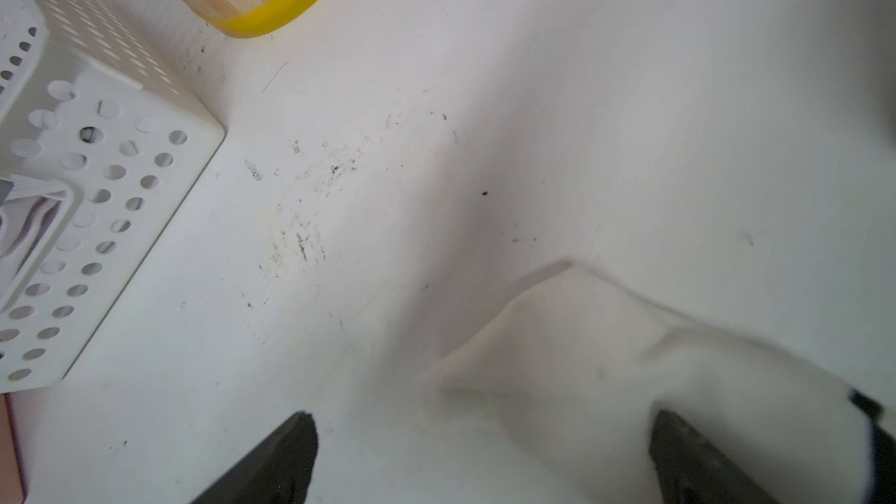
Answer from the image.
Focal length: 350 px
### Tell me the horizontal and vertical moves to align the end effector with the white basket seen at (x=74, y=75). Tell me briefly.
Needs 18.1 centimetres left and 7.8 centimetres up to point at the white basket seen at (x=74, y=75).

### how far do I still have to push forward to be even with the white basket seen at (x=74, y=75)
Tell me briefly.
Around 10.0 centimetres to go.

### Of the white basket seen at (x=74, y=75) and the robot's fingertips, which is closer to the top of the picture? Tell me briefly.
The white basket seen at (x=74, y=75) is nearer the top of the picture than the robot's fingertips.

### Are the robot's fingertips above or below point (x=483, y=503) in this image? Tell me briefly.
The robot's fingertips appear above point (x=483, y=503) in the image.

